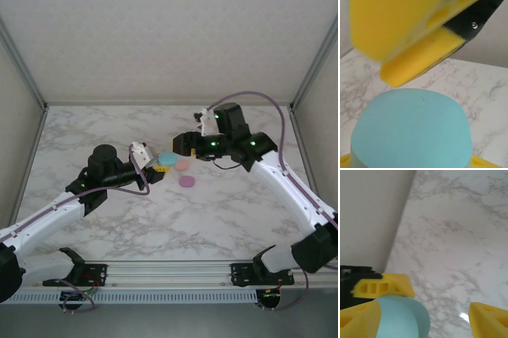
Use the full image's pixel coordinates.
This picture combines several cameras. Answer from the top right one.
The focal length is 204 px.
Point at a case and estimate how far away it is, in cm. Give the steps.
Position in the image: (412, 154)
Endpoints: (351, 157), (470, 157)
Size in pixels = 470 - 351 = 119 px
True size ≈ 3.6 cm
Distance from the camera = focal length × true size / size in pixels = 204 × 3.6 / 119 = 6.2 cm
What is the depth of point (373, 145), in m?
0.061
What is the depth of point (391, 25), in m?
0.062
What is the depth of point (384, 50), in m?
0.068
